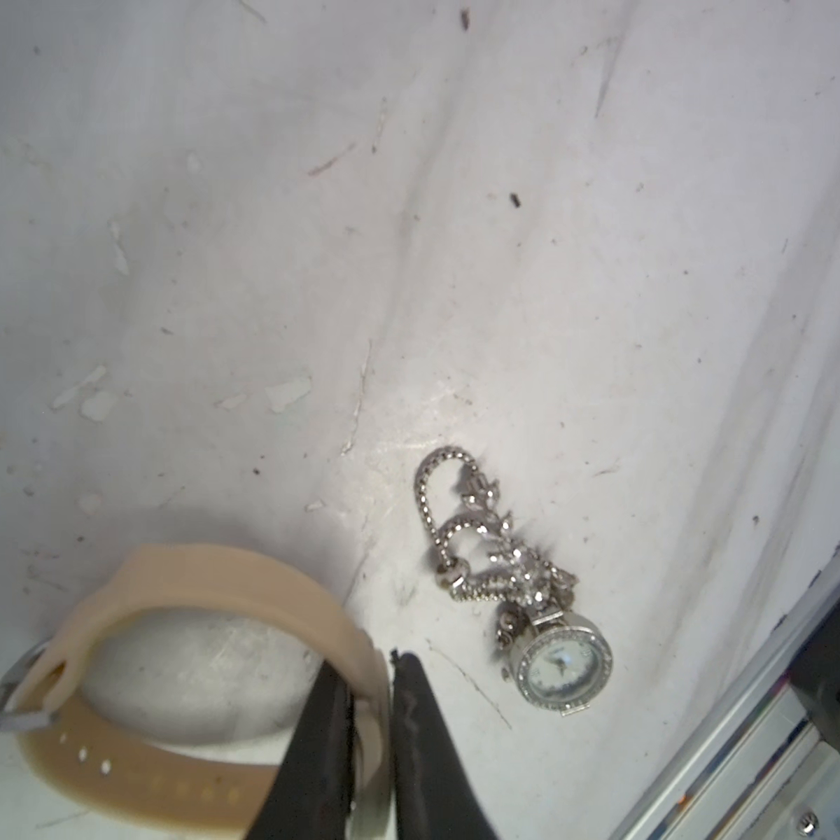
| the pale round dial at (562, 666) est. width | 2.0cm |
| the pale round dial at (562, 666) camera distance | 12.7cm |
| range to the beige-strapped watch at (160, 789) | 10.4cm |
